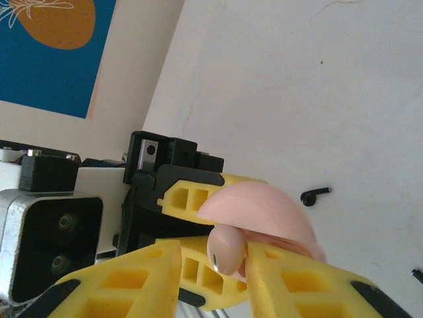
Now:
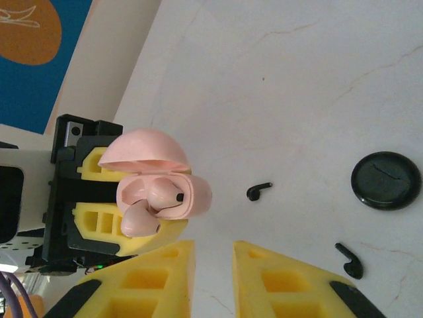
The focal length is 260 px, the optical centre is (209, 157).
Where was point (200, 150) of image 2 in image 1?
[245, 142]
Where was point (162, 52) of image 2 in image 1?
[199, 27]
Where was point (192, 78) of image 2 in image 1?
[234, 58]
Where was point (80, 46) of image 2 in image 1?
[114, 24]
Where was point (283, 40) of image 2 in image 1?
[349, 13]
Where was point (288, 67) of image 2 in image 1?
[355, 48]
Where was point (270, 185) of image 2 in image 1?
[329, 190]
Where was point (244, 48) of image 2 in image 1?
[298, 23]
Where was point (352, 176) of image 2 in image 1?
out of view
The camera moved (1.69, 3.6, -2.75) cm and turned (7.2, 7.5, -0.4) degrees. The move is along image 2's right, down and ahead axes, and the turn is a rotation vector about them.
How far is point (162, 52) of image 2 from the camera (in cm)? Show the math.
In image 1: (199, 27)
Lens distortion: small
Corrected for the turn = (199, 27) rotated by (-7.2, -7.5, 0.4) degrees = (167, 64)
Shift in y = 64 - 52 = 12 px
Pixels from centre = 64 - 157 = -93 px
Depth = (focal length * move down - pixels from centre * move ahead) / shift = (260 * 3.6 - (-93) * (-2.75)) / 12 = (936 - 255.75) / 12 = 680.25 / 12 = 56.7 cm
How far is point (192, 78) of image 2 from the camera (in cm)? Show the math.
In image 1: (234, 58)
Lens distortion: small
Corrected for the turn = (234, 58) rotated by (-7.2, -7.5, 0.4) degrees = (200, 94)
Shift in y = 94 - 78 = 16 px
Pixels from centre = 94 - 157 = -63 px
Depth = (focal length * move down - pixels from centre * move ahead) / shift = (260 * 3.6 - (-63) * (-2.75)) / 16 = (936 - 173.25) / 16 = 762.75 / 16 = 47.7 cm
